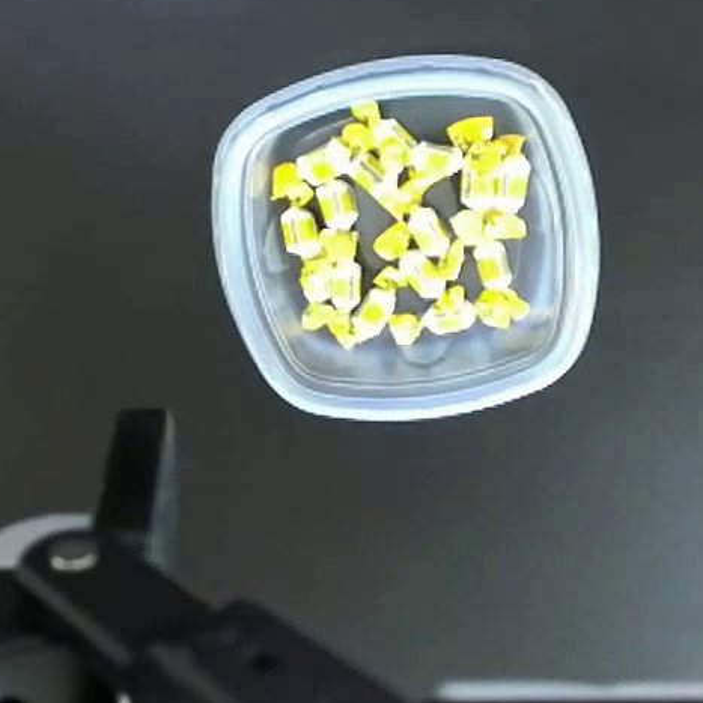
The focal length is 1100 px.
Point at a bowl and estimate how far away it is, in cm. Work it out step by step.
Location: (423, 378)
Endpoints: (217, 262), (596, 215)
Size in the image = sqrt((596 - 217)**2 + (262 - 215)**2) = 382 px
Physical size ~ 18.6 cm
Depth = focal length * physical size / size in the image = 1100 * 18.6 / 382 = 53.6 cm
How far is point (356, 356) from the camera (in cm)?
59.8
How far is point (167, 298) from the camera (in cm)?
60.6
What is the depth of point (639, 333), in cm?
57.3
